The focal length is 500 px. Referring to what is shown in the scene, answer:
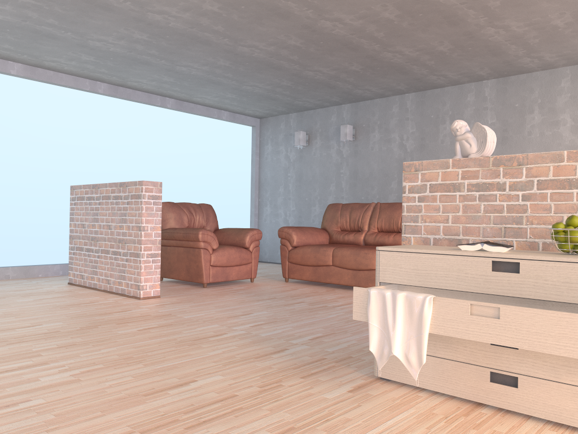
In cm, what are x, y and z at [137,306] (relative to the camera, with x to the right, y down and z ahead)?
(-124, 73, 410)

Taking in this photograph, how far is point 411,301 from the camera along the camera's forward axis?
1947 mm

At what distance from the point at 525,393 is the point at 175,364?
1.58 metres

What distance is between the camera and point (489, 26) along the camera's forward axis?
442 centimetres

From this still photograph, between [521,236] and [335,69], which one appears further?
[335,69]

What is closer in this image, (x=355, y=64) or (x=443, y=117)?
(x=355, y=64)

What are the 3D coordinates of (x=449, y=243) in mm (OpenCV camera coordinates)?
(819, 137, 2554)

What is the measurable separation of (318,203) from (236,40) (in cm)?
340

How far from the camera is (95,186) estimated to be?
5.02 metres

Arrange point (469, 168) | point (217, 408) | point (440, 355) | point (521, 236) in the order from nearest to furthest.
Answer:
point (217, 408) → point (440, 355) → point (521, 236) → point (469, 168)

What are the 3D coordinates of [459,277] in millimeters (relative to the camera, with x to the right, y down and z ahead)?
(697, 249, 2051)

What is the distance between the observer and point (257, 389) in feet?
7.04

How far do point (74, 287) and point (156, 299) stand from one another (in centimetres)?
117

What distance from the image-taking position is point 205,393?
2.09 meters

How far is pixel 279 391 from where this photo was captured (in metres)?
2.12

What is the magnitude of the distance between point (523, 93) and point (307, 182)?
3.33 m

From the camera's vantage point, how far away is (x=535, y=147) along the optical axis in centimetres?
569

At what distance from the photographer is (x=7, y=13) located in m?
4.34

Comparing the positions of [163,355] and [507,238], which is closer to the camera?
[507,238]

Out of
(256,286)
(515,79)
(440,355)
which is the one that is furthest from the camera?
(515,79)

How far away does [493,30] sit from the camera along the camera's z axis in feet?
14.8

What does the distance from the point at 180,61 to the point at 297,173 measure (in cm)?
300

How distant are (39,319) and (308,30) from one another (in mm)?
3285
